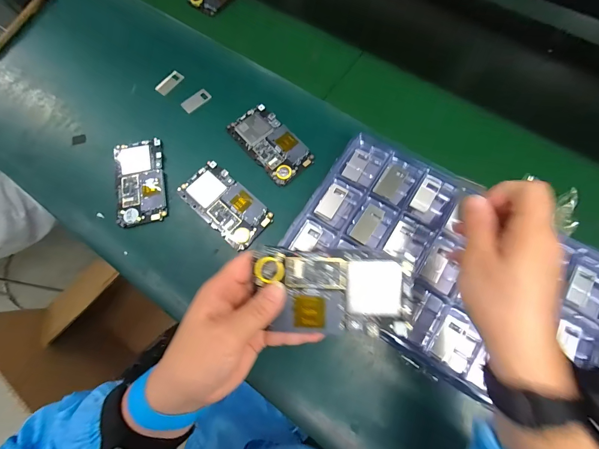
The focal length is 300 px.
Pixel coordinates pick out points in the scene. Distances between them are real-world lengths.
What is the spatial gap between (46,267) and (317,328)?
4.367ft

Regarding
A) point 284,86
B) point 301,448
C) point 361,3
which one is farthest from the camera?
point 361,3

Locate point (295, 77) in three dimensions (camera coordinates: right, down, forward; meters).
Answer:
(-0.007, -0.261, 0.530)

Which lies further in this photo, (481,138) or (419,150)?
(419,150)

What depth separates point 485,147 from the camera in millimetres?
595

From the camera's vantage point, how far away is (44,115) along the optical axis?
467mm

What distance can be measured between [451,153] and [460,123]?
6.1 centimetres

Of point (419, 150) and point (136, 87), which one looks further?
point (419, 150)

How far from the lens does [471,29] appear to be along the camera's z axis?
0.568 m

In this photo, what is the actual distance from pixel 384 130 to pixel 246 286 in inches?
22.07

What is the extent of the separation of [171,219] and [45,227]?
1.752 feet

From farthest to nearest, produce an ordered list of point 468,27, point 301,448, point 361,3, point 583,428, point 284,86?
1. point 361,3
2. point 468,27
3. point 284,86
4. point 301,448
5. point 583,428

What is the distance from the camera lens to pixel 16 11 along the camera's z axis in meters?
0.512

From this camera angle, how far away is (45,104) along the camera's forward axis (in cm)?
47.3

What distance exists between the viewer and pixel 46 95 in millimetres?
479

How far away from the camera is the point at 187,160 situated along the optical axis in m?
0.423

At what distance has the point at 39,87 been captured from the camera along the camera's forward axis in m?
0.483

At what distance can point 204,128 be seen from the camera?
0.440 metres

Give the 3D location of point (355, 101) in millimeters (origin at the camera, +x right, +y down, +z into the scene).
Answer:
(123, -273, 666)

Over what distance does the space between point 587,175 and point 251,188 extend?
0.579 meters

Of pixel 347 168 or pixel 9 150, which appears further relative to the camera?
pixel 9 150

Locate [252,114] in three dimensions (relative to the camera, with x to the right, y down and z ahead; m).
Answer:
(-0.069, -0.162, 0.438)

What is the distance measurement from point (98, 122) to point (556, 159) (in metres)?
0.772
